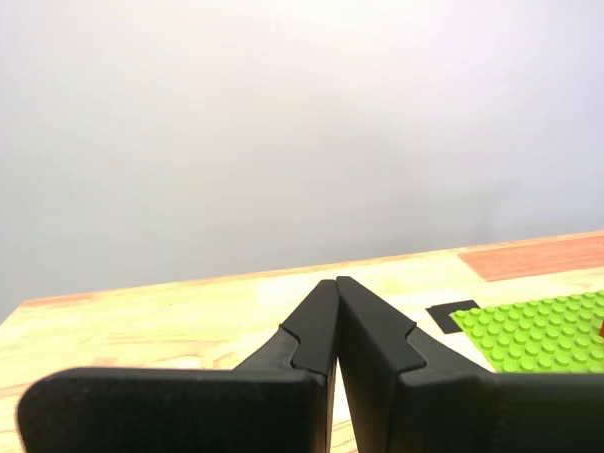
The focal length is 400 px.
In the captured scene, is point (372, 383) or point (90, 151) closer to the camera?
point (372, 383)

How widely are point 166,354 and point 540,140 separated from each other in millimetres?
1107

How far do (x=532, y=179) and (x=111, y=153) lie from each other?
1121 mm

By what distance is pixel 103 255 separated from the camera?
1001mm

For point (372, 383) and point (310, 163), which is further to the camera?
point (310, 163)

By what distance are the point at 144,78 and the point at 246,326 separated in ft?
2.31

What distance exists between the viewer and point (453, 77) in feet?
3.21

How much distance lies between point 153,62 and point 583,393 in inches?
38.69

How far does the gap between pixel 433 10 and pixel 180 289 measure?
0.86 m

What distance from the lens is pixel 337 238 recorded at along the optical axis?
3.580ft

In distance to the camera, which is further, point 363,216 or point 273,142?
point 363,216

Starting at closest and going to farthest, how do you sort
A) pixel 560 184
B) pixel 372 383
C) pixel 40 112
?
pixel 372 383
pixel 40 112
pixel 560 184

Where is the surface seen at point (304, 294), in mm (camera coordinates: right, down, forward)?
(3, 79, 461)

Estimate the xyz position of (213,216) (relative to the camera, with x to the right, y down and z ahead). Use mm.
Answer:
(-228, -26, 1012)

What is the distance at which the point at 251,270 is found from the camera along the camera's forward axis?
42.62 inches

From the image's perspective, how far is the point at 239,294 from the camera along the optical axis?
0.47 metres

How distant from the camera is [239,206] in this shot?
1013 millimetres

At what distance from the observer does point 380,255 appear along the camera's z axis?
1.13 meters

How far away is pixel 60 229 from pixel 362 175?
2.546 ft

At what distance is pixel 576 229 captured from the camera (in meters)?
1.19

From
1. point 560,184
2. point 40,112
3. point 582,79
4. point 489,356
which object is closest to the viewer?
point 489,356

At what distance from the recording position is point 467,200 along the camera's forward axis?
1108 mm

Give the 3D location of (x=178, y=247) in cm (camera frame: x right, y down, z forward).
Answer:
(-32.3, 5.5, 102.5)
